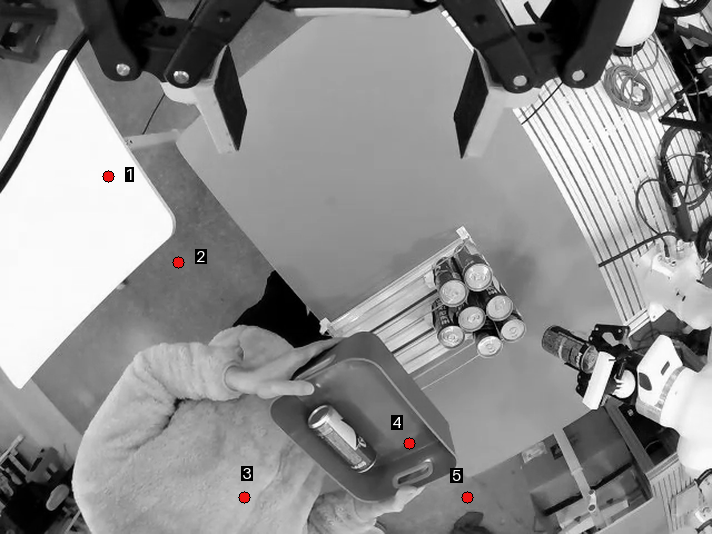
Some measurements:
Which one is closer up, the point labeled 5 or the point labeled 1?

The point labeled 1

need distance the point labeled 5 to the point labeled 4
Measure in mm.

About 2092 millimetres

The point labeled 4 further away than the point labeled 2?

No

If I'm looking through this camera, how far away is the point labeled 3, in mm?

About 581 millimetres

